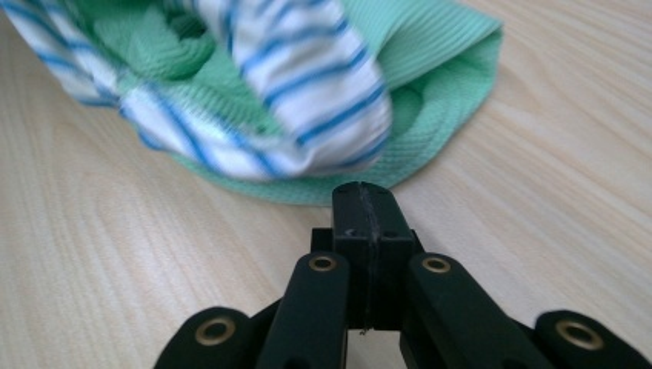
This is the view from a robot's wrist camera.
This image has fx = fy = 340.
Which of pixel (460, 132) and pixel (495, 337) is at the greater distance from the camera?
I'd go with pixel (460, 132).
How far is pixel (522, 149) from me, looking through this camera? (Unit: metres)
Around 0.135 m.
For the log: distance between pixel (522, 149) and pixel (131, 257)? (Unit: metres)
I'd say 0.160 m.
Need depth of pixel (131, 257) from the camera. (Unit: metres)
0.128 m, roughly.
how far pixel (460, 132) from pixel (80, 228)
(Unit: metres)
It's about 0.162 m.
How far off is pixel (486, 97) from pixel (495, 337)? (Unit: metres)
~0.124 m
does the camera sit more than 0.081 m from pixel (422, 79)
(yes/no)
yes
